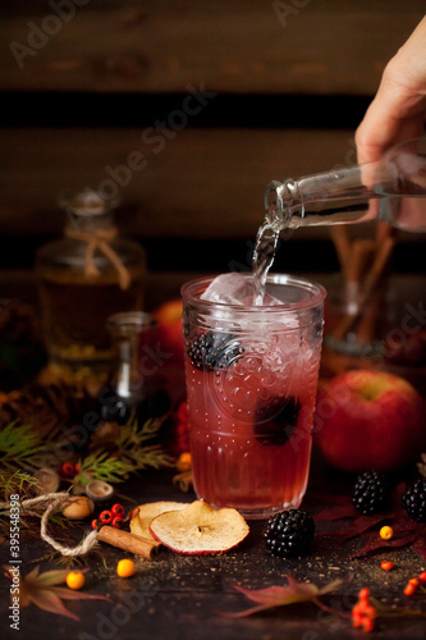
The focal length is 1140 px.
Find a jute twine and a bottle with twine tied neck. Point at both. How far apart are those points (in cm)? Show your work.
Jute twine: at (102, 246), depth ≈ 90.0 cm
Bottle with twine tied neck: at (87, 286), depth ≈ 89.9 cm
Difference in the image plane ≈ 3.3 cm
Depth difference = 90.0 − 89.9 = 0.1 cm
Total distance = √(difference in the image plane² + depth difference²) = √(3.3² + 0.1²) = 3.3 cm
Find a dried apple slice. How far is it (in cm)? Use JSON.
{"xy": [200, 529], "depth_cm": 66.5}
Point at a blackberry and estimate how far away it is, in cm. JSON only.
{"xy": [214, 351], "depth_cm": 67.2}
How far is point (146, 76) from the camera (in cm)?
97.4
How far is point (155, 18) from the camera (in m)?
0.957
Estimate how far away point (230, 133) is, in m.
1.006
